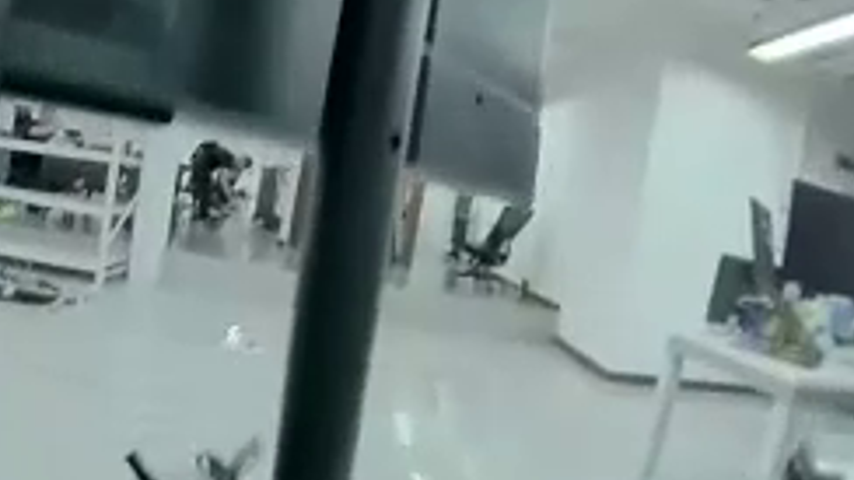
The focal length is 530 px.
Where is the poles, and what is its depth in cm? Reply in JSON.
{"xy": [379, 57], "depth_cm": 27.3}
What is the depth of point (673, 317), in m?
3.42
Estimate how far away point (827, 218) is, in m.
1.43
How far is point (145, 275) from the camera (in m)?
3.98
